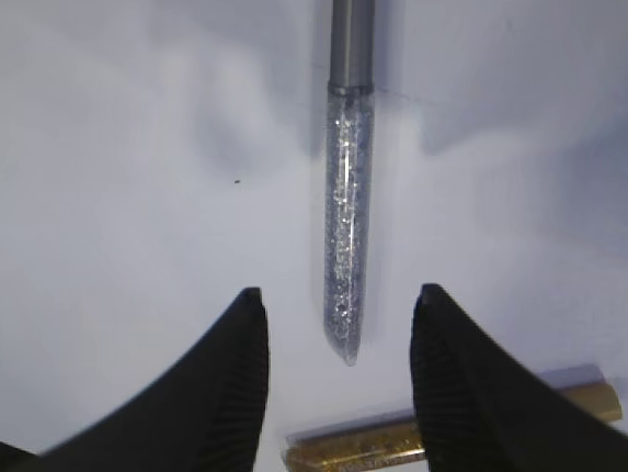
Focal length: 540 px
### How far is the gold glue tube at (381, 446) from the end effector fingertips? No need to be exact. Say it as you would aloud.
twelve centimetres

### Robot, is the silver glitter glue tube at (346, 199) under 10 centimetres from your finger tips? Return a boolean.
true

